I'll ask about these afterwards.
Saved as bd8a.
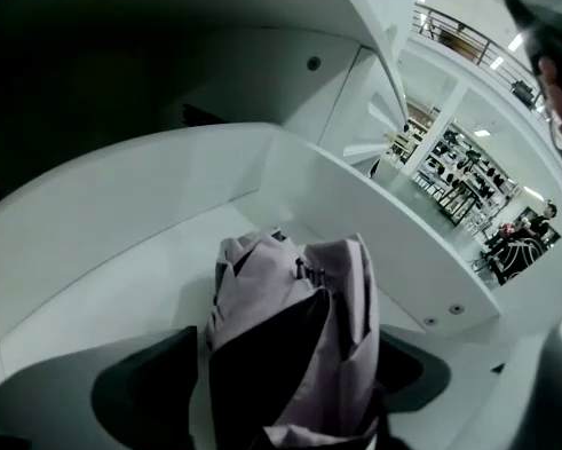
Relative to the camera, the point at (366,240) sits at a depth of 16.1 centimeters.
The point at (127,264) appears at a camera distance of 10.5 centimeters.
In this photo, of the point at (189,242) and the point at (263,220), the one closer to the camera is the point at (189,242).
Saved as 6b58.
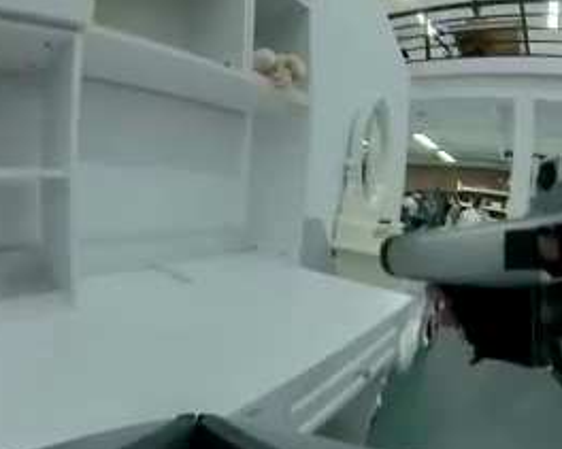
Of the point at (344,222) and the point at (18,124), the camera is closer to the point at (18,124).
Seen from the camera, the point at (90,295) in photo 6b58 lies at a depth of 56.5 centimeters.
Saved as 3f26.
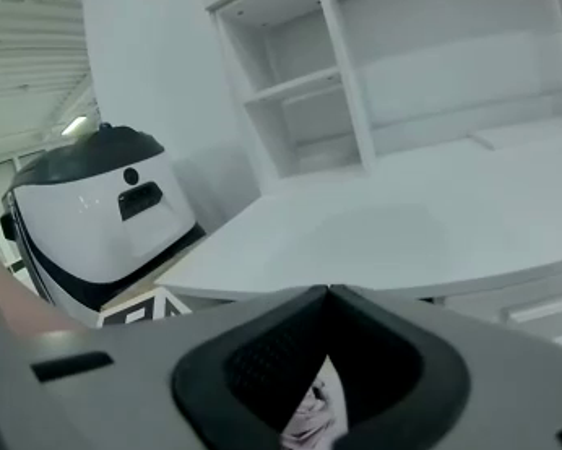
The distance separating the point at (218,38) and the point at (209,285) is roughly 55.4 centimeters.
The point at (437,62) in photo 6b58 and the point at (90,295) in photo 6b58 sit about 458.6 centimeters from each other.
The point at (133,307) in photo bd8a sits 8.8 centimeters from the camera.
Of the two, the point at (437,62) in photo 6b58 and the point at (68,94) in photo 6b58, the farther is the point at (437,62) in photo 6b58.
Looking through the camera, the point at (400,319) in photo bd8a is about 14.3 centimeters away.
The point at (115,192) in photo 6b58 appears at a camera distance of 74.5 centimeters.
